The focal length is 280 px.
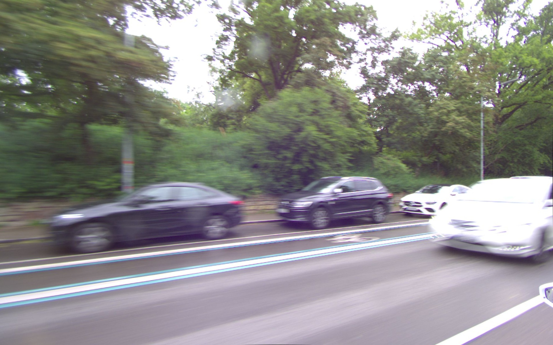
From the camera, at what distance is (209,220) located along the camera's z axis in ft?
23.8

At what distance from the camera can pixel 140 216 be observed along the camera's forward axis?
644cm

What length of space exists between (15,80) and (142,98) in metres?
3.64

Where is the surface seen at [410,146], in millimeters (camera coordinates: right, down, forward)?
(10430, -2111, 22378)

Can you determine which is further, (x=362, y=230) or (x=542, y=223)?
(x=362, y=230)

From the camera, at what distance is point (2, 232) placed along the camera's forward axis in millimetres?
7353

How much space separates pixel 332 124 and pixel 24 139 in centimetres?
1220

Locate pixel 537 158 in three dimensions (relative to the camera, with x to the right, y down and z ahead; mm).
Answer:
(22405, -1313, 24575)

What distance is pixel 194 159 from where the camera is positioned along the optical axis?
13.1 m

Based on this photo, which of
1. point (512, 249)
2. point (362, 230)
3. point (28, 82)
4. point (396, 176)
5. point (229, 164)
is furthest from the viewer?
point (396, 176)

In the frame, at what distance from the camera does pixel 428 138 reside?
22932 mm

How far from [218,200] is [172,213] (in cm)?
127

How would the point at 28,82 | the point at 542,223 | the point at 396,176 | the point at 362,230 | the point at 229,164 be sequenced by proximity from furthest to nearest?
the point at 396,176 > the point at 229,164 > the point at 28,82 > the point at 362,230 > the point at 542,223

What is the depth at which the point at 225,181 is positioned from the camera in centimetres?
1161

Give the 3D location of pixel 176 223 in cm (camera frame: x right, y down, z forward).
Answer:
(-241, 111, 671)

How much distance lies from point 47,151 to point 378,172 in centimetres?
1658

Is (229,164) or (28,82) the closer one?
(28,82)

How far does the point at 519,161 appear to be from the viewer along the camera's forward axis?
86.6 ft

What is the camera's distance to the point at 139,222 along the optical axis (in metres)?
6.39

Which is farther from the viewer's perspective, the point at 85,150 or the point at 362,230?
the point at 85,150

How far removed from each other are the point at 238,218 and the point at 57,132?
607cm

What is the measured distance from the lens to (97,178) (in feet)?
31.3

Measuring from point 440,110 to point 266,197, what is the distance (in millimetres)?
12613
